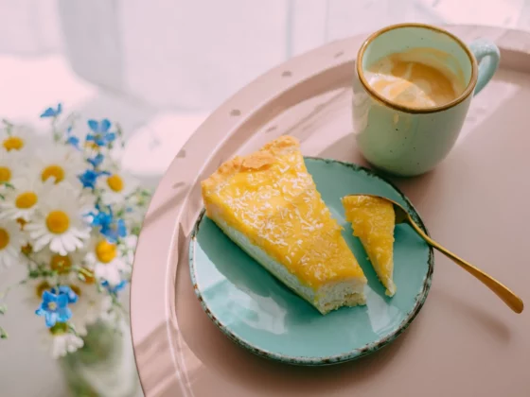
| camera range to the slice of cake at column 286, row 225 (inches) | 27 |
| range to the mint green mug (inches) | 27 |
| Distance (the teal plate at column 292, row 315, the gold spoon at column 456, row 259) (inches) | 5 |
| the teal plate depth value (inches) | 26 |
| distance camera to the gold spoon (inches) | 27 |
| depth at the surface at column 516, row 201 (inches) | 29 |
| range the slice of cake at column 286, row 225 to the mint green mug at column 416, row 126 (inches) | 5 |
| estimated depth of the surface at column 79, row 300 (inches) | 28 |
